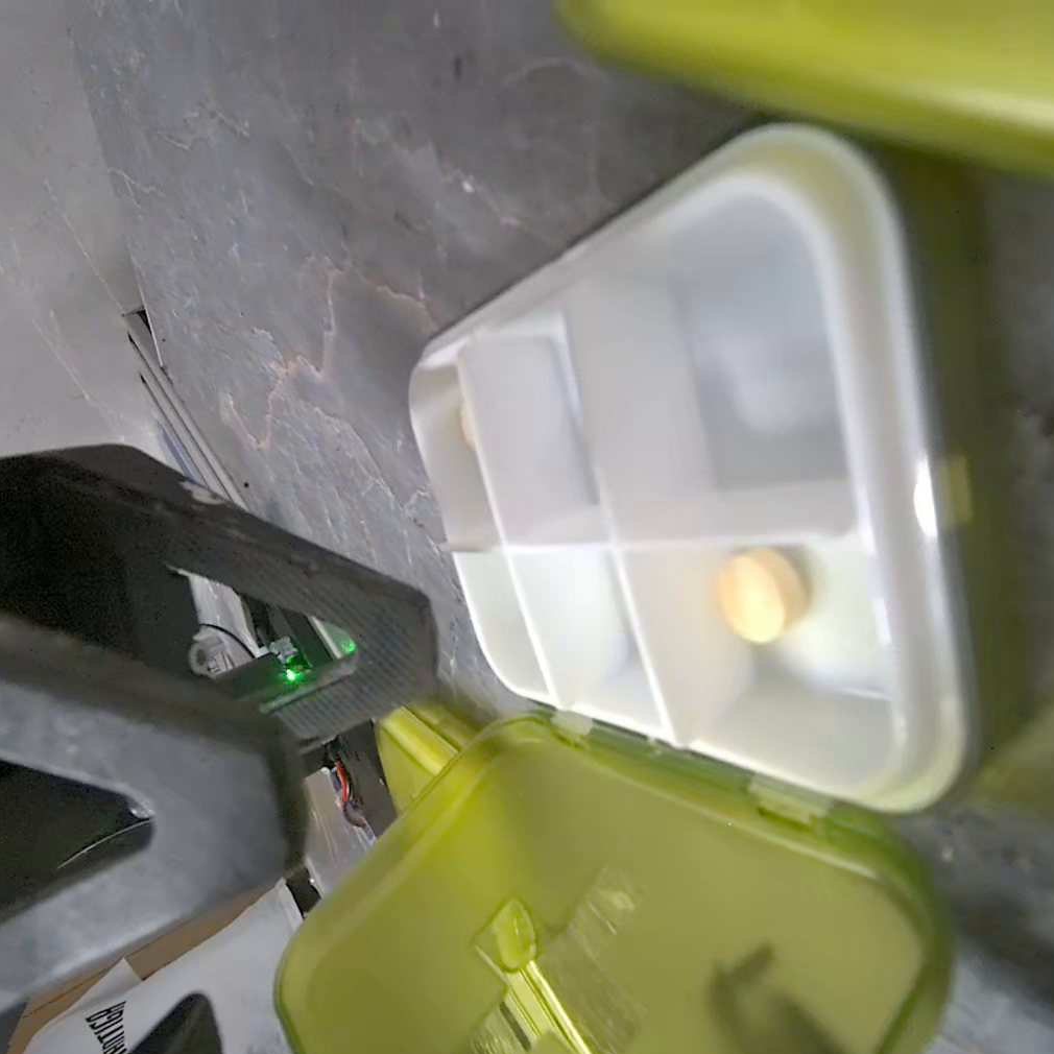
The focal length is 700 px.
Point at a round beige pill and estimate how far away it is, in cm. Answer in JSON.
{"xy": [759, 584], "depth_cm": 8.3}
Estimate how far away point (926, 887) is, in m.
0.09
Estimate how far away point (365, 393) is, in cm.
19.7
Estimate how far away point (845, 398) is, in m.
0.06
